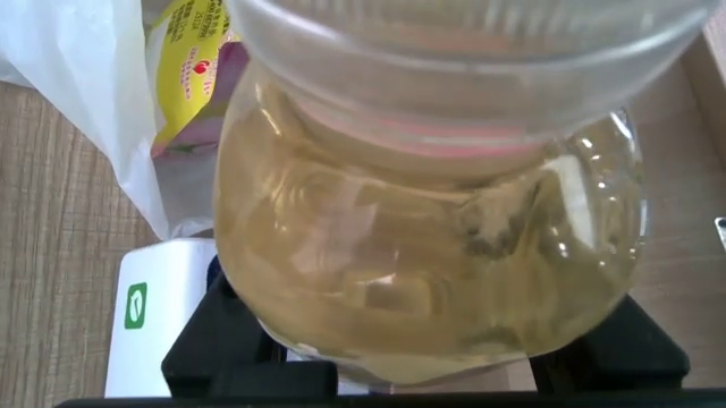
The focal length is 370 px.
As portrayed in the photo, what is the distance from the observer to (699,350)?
209mm

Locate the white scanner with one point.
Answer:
[148,339]

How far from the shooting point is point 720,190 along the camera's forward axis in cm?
21.1

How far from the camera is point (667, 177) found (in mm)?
222

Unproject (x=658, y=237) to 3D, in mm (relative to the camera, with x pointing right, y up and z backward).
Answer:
(178, -20, -220)

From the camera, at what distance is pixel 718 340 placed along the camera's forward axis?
0.675 feet

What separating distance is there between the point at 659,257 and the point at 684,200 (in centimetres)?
3.7

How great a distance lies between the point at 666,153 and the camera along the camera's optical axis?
0.733 ft

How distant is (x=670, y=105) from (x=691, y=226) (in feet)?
0.243

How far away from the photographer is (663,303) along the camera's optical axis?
21.5 centimetres

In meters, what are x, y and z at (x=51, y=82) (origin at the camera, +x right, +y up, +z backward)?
(-0.125, 0.049, -0.148)

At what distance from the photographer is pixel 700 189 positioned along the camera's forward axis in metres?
0.214

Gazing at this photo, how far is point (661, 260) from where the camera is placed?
218mm
